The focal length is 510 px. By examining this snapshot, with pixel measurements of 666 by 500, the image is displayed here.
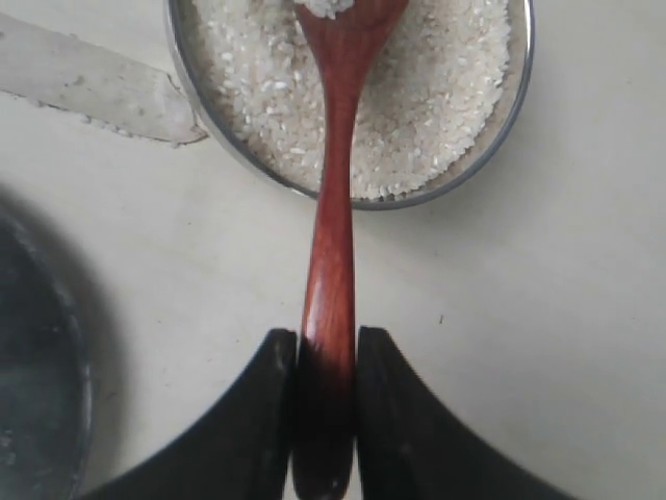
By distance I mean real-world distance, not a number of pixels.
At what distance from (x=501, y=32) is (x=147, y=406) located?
21.3 centimetres

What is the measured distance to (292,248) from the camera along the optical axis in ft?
0.79

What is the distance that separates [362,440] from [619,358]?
279 millimetres

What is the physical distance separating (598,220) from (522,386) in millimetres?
109

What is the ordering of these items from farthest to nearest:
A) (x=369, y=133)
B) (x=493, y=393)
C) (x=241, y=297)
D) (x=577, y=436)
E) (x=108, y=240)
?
(x=577, y=436)
(x=493, y=393)
(x=241, y=297)
(x=108, y=240)
(x=369, y=133)

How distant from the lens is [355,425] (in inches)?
3.99

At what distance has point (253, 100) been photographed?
0.17m

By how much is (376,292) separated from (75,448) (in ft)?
0.47

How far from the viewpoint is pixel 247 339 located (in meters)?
0.23

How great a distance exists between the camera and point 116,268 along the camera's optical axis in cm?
21.3

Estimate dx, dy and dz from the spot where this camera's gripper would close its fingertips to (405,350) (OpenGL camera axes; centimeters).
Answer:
(3.8, -3.1, -14.3)

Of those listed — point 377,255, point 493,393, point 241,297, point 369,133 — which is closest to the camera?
point 369,133

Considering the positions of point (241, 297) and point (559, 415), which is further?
point (559, 415)

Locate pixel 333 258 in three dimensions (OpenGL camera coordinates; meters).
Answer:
(0.000, -0.007, -0.111)

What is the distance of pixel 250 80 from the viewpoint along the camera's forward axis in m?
0.17

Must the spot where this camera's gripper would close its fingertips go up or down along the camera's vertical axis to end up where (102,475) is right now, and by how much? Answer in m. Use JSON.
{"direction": "down", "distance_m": 0.070}

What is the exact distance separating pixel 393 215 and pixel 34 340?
6.48 inches

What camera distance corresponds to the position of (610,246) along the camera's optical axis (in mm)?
313

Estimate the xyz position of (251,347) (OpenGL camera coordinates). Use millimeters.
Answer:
(-36, -54, -234)

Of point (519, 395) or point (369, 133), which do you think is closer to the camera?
point (369, 133)

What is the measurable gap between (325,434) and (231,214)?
0.479ft

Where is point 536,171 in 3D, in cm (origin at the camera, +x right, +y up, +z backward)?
(11.6, 3.2, -29.2)

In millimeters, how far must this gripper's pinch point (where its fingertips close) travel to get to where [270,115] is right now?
93

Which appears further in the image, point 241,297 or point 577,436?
point 577,436

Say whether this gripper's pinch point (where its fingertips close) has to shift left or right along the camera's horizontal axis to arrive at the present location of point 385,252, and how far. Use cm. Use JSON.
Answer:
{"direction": "right", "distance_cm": 2.8}

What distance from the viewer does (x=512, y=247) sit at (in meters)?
0.29

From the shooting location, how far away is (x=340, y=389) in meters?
0.10
